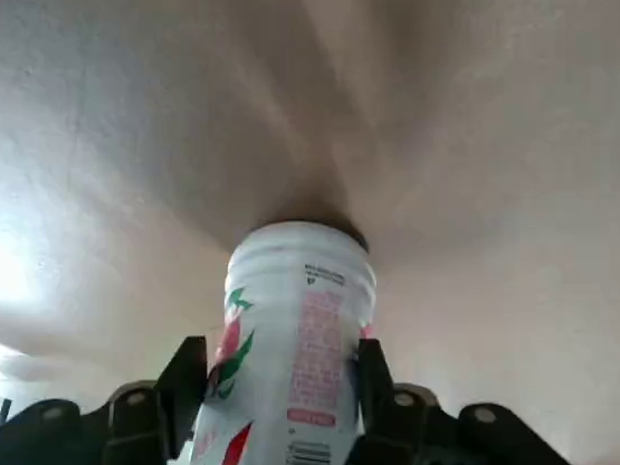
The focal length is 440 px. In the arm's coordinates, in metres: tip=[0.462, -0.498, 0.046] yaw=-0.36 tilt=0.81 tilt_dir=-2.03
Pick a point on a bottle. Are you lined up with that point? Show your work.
Bottle: at (295, 349)
Where the gripper would land if lowered vertically: (300, 234)
Gap right in the image ≈ 0.006 m
Gap up in the image ≈ 0.024 m (measured parallel to the ground, though from here the point appears below the landing spot)
Image right, in the arm's axes = (cos(yaw), sin(yaw)) = (cos(-0.36), sin(-0.36)) = (0.936, -0.352)
Image up, in the arm's axes = (-sin(yaw), cos(yaw)) = (0.352, 0.936)
Move = gap right × image right + gap up × image up = 0.006 × (0.936, -0.352) + 0.024 × (0.352, 0.936) = (0.014, 0.020) m
Target = tip + move = (0.462, -0.498) + (0.014, 0.020) = (0.476, -0.478) m
Length of the move = √(0.014² + 0.020²) = 0.024 m
Lined up (within 0.02 m)? 0.024 ≥ 0.02, so no
